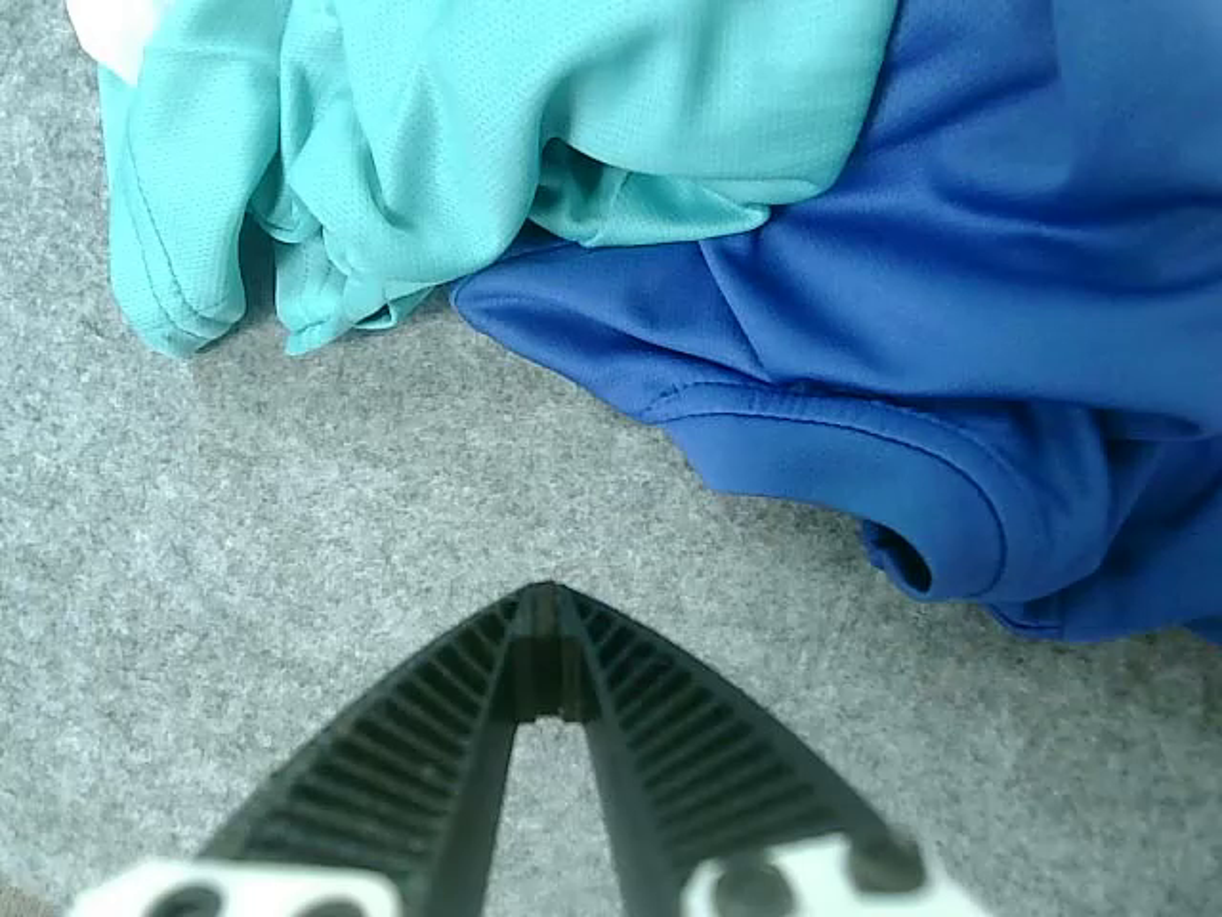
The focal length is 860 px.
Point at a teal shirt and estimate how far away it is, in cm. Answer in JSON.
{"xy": [556, 115], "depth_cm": 16.5}
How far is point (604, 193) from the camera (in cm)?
19.9
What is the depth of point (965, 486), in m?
0.156
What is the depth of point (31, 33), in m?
0.249
